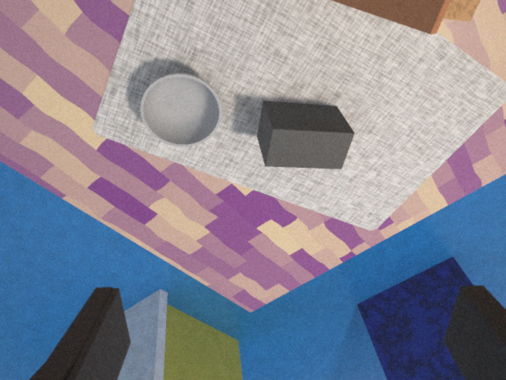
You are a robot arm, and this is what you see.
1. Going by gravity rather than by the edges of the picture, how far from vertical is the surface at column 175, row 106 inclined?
90°
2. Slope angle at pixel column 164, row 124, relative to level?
51°
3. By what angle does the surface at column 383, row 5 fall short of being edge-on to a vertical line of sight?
36°
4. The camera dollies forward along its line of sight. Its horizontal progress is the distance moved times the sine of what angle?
41°
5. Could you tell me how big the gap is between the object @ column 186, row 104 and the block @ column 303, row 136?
4.9 centimetres
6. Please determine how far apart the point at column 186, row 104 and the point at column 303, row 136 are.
13.4 centimetres
